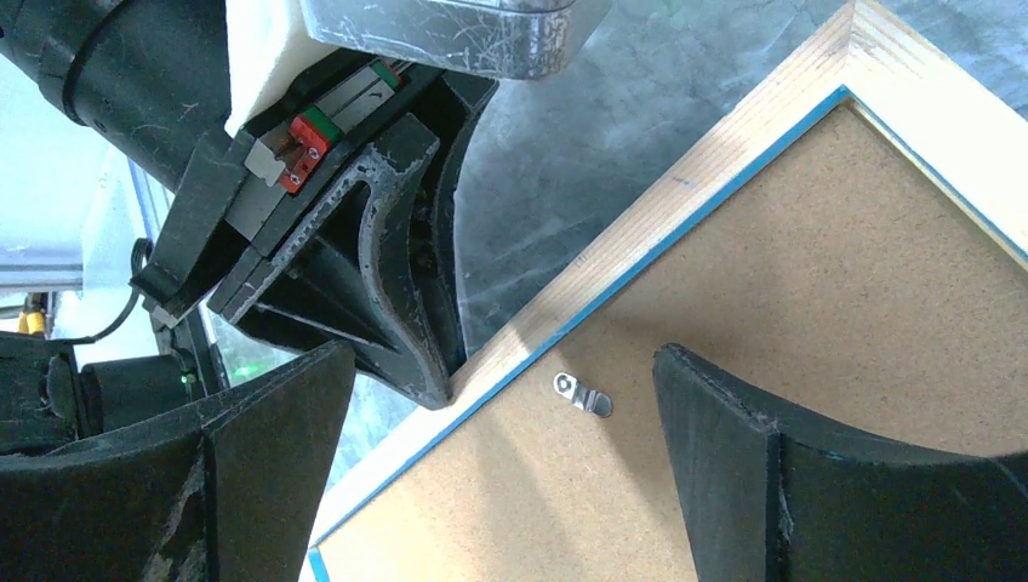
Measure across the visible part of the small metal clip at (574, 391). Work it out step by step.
Actual size ≈ 2.3 cm
Edges: (554, 380), (611, 412)
Size in pixels = √((611 − 554)² + (412 − 380)²) = 65 px
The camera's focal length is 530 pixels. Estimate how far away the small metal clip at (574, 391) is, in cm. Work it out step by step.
Distance = focal length × actual size / size in pixels = 530 × 2.3 / 65 = 18.8 cm
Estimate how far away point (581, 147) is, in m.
0.184
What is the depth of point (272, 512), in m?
0.102
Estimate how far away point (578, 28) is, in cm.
7.7
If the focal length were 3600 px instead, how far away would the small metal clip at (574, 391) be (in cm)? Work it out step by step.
Distance = focal length × actual size / size in pixels = 3600 × 2.3 / 65 = 127.4 cm
